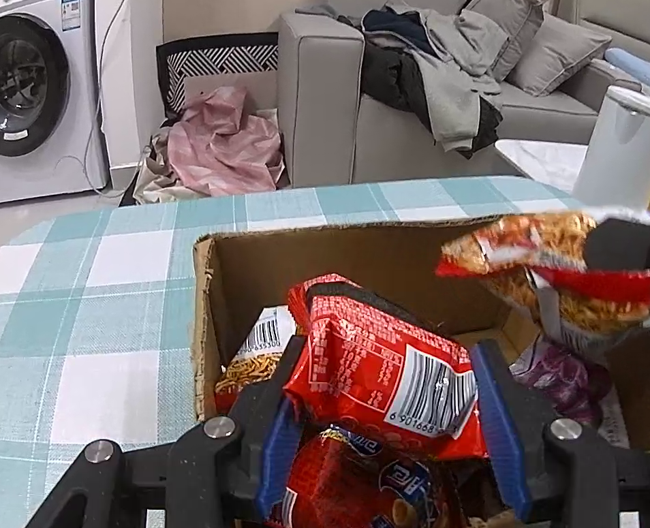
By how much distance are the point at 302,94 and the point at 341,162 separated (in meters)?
0.269

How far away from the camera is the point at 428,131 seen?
1230mm

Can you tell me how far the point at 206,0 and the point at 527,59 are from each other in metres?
1.498

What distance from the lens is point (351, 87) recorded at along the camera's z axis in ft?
3.779

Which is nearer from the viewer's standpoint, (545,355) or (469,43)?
(545,355)

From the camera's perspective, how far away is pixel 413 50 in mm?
1254

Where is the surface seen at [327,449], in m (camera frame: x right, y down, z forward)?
(-0.001, 0.066, 0.140)

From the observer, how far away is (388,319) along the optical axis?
0.127 metres

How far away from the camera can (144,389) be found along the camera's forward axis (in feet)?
0.898

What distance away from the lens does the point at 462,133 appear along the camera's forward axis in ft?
3.907

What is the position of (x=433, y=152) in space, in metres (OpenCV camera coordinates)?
(0.346, -0.359, 1.289)

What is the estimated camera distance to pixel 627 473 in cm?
5.8

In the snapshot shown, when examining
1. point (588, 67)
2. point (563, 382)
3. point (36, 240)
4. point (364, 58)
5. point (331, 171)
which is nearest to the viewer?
point (563, 382)

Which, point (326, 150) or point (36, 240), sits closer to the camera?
point (36, 240)

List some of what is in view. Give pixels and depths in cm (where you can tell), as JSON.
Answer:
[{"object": "sofa", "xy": [336, 99], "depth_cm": 117.1}, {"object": "red snack packet", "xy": [377, 364], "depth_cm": 11.6}, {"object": "washing machine", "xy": [22, 78]}, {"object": "teal checked table", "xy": [63, 303], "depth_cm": 32.7}, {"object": "white bin", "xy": [622, 152], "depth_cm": 56.6}, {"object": "open cardboard box", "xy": [336, 255], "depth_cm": 22.8}]

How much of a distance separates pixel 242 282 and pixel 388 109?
1.110m

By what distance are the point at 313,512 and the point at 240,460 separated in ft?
0.202

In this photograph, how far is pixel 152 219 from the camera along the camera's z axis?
0.435m
